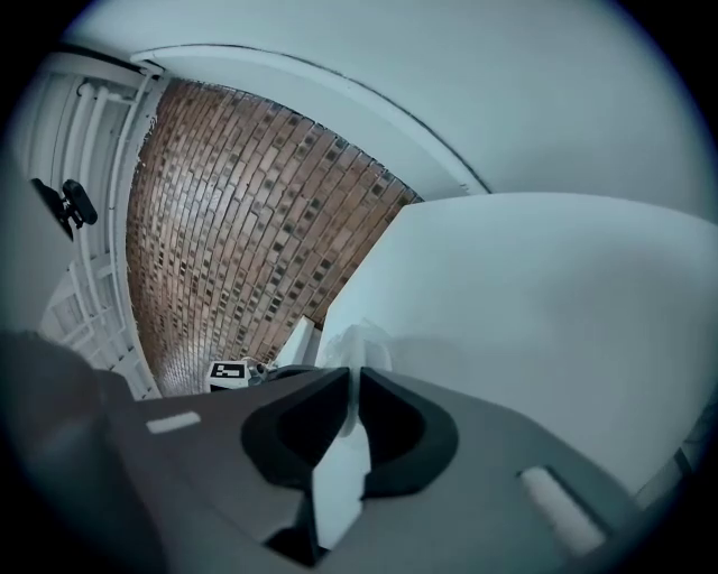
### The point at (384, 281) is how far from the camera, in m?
About 0.41 m.

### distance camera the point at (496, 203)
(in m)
0.20 m, roughly.

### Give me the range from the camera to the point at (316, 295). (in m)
Its depth is about 0.88 m.

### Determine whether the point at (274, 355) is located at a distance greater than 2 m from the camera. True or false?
false

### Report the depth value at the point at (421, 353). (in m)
The depth is 0.19 m.

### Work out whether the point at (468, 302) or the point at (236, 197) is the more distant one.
That's the point at (236, 197).

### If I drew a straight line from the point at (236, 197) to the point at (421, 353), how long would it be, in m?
About 0.96 m, straight-line.

